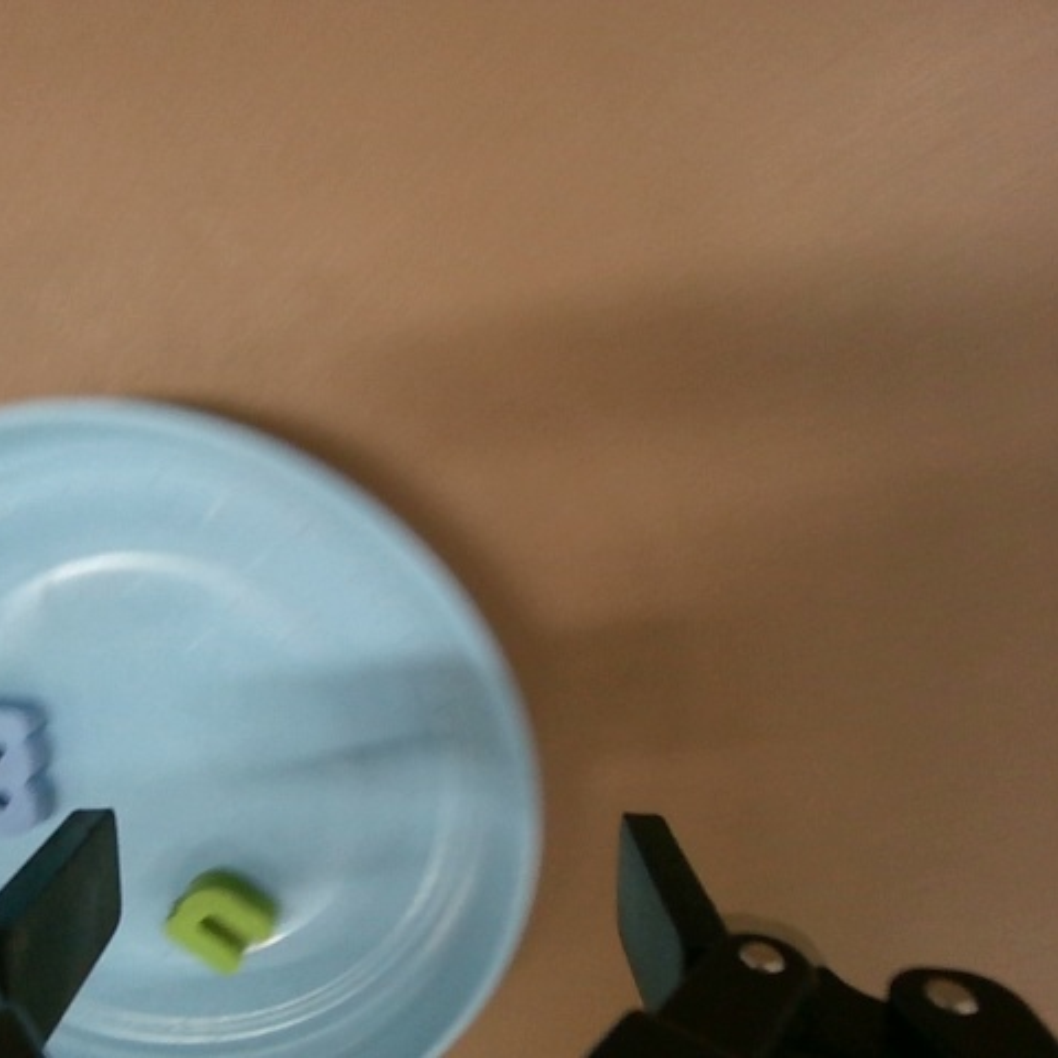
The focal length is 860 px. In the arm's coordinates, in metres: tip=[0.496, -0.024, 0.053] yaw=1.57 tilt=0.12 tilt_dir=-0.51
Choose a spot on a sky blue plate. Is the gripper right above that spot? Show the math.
Sky blue plate: at (265, 677)
Spot straight below the gripper: (393, 742)
Error right in the image ≈ -0.032 m
Error up in the image ≈ 0.018 m
Image right, in the arm's axes = (cos(yaw), sin(yaw)) = (cos(1.57), sin(1.57)) = (0.001, 1.000)
Image up, in the arm's axes = (-sin(yaw), cos(yaw)) = (-1.000, 0.001)
Move = error right · image right + error up · image up = -0.032 · (0.001, 1.000) + 0.018 · (-1.000, 0.001) = (-0.018, -0.032) m
Goal = tip + move = (0.496, -0.024) + (-0.018, -0.032) = (0.478, -0.056) m
Length of the move = √((-0.018)² + (-0.032)²) = 0.037 m
Lined up (within 0.02 m)? 0.037 ≥ 0.02, so no
